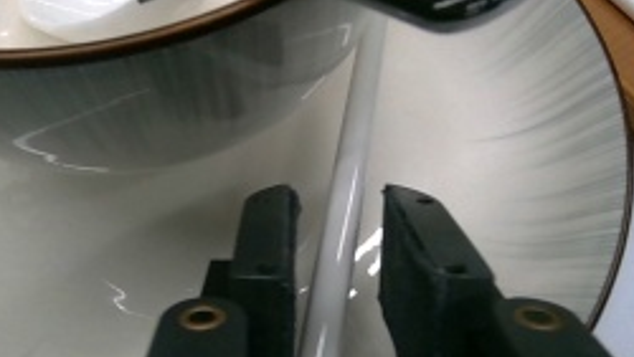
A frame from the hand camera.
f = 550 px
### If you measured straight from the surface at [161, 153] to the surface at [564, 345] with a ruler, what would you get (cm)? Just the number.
6.5

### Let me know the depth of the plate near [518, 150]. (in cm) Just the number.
13.3

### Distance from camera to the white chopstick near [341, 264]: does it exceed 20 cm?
no

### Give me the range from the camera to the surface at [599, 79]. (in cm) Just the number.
12.3

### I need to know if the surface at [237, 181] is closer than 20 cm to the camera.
yes

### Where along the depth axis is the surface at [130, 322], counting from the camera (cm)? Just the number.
11.6

